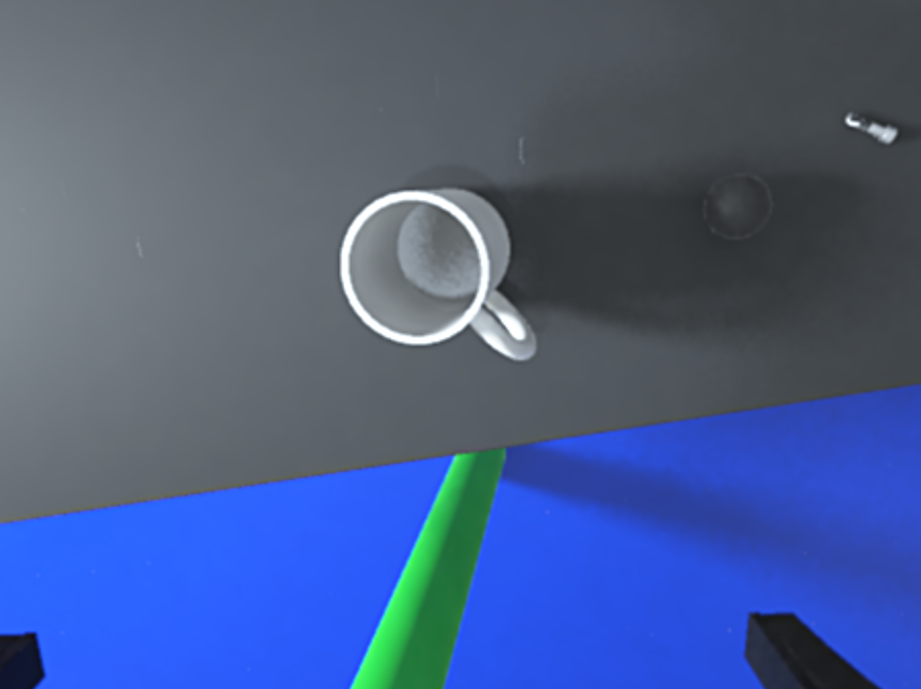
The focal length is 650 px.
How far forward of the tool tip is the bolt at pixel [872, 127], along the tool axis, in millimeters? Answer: 254 mm.
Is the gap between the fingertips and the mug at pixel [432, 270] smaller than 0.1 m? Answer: No.
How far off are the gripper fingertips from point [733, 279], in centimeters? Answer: 31.8 cm.
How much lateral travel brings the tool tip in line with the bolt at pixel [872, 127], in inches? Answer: 8.5 in right.
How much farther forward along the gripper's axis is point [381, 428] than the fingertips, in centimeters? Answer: 31.4 cm.
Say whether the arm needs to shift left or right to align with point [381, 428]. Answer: Left.
